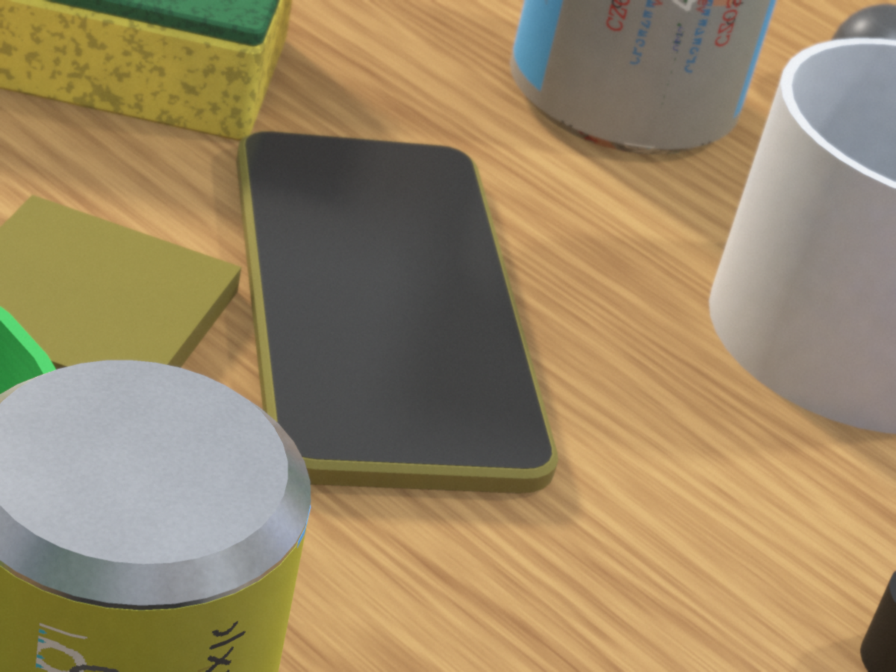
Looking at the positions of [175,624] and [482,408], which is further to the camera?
[482,408]

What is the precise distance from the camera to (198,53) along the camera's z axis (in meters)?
0.597

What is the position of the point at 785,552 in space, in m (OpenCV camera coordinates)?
(0.087, 0.056, 0.510)

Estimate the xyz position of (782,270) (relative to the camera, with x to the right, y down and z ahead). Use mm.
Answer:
(92, -18, 549)

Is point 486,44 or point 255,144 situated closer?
point 255,144

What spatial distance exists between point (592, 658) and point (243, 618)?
0.639 feet

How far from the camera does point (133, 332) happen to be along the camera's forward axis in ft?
1.697

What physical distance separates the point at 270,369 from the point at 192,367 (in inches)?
0.89

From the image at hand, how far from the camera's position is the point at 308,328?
21.00 inches

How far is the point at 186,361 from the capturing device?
526 millimetres

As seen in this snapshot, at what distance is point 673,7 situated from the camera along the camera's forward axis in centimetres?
61.7

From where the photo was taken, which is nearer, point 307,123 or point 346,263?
point 346,263

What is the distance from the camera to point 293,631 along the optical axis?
45.5cm

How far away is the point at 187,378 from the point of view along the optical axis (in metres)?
0.308

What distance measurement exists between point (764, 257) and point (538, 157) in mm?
112

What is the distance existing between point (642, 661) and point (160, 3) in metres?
0.253

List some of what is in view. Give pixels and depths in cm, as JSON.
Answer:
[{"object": "tile", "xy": [107, 287], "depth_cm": 53.0}]

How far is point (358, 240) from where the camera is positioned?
1.873ft
